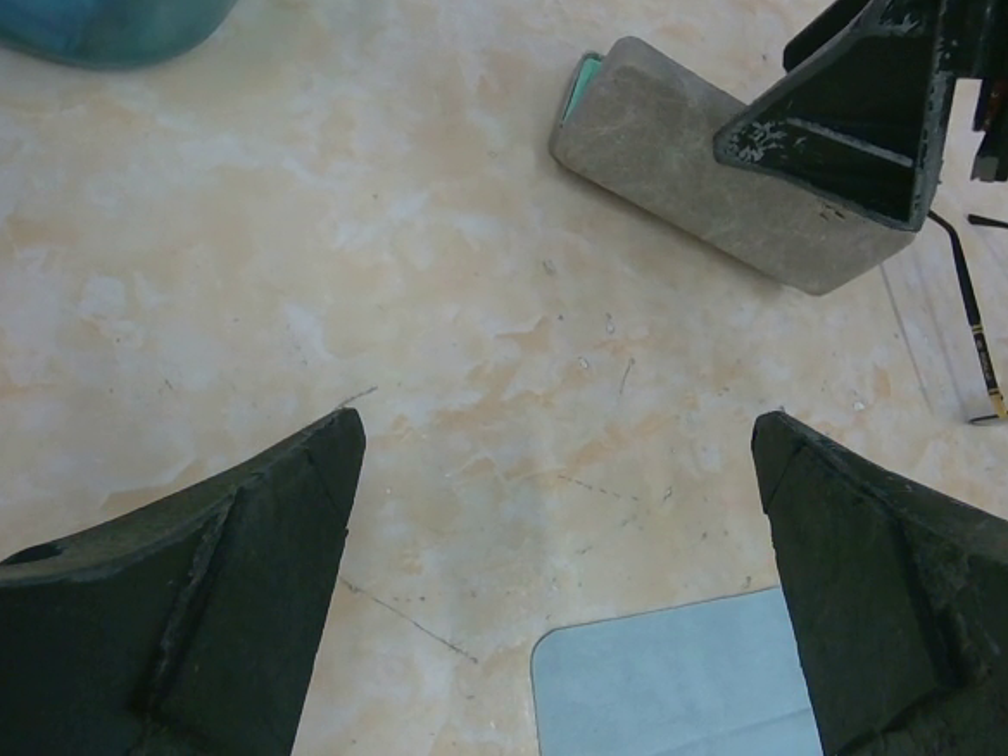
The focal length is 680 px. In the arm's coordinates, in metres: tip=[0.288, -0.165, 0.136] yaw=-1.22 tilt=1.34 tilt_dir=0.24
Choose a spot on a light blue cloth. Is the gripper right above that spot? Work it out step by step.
Light blue cloth: pixel (701, 679)
Where the gripper would land: (430, 523)
Offset right in the image ~ 0.118 m
Offset up in the image ~ -0.054 m
Image right, in the arm's axes = (cos(yaw), sin(yaw)) = (cos(-1.22), sin(-1.22)) = (0.344, -0.939)
Image up, in the arm's axes = (-sin(yaw), cos(yaw)) = (0.939, 0.344)
Move = offset right * image right + offset up * image up = 0.118 * (0.344, -0.939) + (-0.054) * (0.939, 0.344) = (-0.010, -0.129) m
Target = tip + move = (0.288, -0.165) + (-0.010, -0.129) = (0.278, -0.294) m
Length of the move = sqrt((-0.010)**2 + (-0.129)**2) = 0.129 m
Lined up (within 0.02 m)? 0.129 >= 0.02, so no
